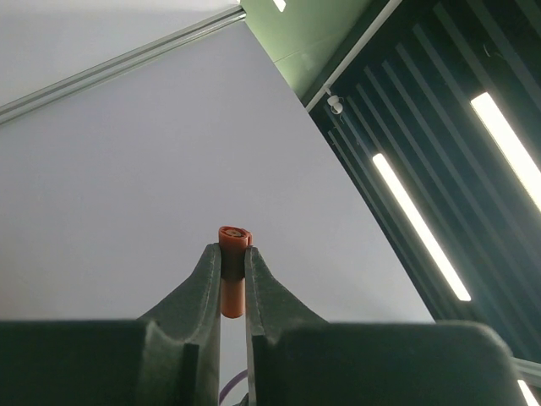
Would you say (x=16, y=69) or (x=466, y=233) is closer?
(x=16, y=69)

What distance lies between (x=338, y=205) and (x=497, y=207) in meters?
1.62

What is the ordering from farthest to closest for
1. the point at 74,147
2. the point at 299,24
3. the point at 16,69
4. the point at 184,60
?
1. the point at 299,24
2. the point at 184,60
3. the point at 74,147
4. the point at 16,69

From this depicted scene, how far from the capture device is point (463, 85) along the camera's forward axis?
1.97 meters

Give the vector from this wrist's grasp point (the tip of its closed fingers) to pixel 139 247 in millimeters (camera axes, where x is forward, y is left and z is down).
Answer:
(672, 291, 83)

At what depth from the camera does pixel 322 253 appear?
91.6cm

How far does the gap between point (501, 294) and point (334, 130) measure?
5.349 feet

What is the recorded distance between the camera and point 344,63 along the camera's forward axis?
224.1 cm

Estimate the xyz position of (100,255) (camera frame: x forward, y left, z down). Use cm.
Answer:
(79.6, 38.8, 11.9)

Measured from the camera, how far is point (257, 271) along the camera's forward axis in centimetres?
11.1

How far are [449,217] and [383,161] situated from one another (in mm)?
572

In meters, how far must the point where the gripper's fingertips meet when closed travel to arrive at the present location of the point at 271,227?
0.75

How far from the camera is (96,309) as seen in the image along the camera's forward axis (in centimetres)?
77.2

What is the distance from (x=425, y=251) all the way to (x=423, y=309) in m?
2.08

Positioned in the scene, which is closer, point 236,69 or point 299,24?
point 236,69

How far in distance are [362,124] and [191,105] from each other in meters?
2.01

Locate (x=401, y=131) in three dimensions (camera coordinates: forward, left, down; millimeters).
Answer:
(2421, -844, -461)

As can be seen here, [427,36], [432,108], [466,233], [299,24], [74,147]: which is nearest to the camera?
[74,147]

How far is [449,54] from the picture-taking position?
1982 millimetres

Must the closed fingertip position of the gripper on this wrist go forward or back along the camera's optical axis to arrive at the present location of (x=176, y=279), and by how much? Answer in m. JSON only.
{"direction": "forward", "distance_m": 0.677}

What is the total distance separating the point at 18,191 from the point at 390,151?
2.36 metres

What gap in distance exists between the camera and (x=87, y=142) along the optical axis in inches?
32.99

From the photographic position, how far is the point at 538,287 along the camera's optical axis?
2185 mm

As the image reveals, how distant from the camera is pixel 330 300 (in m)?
0.90

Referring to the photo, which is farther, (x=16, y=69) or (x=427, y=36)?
(x=427, y=36)

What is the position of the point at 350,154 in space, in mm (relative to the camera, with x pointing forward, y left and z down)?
(2995, -637, -391)

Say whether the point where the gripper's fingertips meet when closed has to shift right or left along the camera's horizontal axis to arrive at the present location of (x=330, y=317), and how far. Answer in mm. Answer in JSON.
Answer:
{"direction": "right", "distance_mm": 159}
